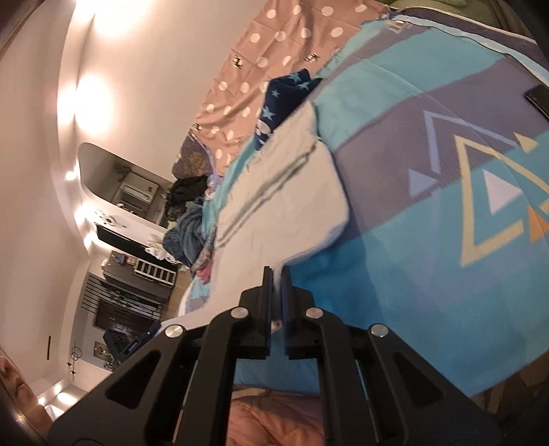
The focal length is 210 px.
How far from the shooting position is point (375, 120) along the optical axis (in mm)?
256

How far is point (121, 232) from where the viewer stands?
3168mm

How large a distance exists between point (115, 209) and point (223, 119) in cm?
270.5

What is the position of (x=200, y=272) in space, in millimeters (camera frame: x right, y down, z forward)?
(-335, 250, 916)

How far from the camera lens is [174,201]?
154.0 centimetres

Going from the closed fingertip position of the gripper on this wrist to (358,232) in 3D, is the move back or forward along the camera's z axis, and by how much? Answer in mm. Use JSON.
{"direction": "forward", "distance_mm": 84}

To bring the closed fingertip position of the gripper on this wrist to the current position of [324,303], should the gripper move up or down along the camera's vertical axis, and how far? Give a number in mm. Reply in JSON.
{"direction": "down", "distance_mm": 55}

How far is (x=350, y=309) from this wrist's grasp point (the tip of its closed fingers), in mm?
106

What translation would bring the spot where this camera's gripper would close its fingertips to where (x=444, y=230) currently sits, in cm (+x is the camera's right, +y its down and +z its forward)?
(14.1, -2.7, 0.2)

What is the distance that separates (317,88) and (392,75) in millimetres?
244

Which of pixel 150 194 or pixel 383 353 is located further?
pixel 150 194

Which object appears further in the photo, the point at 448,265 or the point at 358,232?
the point at 358,232

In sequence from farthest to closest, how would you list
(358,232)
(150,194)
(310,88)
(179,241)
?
(150,194), (179,241), (310,88), (358,232)

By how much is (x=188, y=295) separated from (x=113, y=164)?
146.23 inches

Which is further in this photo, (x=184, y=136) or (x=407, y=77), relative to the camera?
(x=184, y=136)

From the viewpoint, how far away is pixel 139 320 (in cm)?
376.5

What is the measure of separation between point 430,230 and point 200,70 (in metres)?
1.621

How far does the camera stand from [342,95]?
361 mm

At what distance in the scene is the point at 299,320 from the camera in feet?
0.263

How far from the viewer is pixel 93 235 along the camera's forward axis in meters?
3.297

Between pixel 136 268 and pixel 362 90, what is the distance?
4.679 meters

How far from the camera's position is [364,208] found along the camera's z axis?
218 millimetres

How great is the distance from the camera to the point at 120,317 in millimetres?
3595

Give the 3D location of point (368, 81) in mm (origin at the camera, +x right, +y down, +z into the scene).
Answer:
(186, -265, 311)

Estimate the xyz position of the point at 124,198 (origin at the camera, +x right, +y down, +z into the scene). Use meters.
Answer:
(-2.898, -0.404, 3.367)

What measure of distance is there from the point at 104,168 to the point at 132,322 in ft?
11.306

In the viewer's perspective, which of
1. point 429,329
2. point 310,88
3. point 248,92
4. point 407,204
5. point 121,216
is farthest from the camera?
point 121,216
